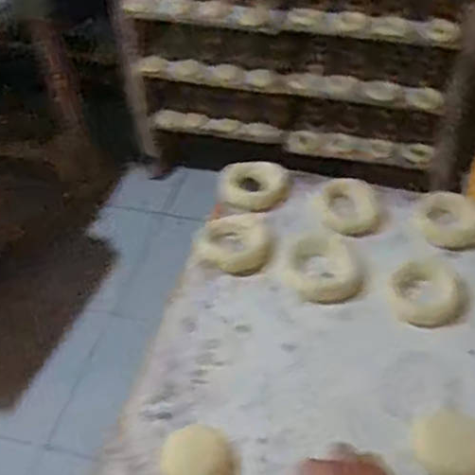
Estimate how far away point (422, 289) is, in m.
0.636
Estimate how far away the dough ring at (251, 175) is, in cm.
73.9
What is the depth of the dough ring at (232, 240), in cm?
67.8
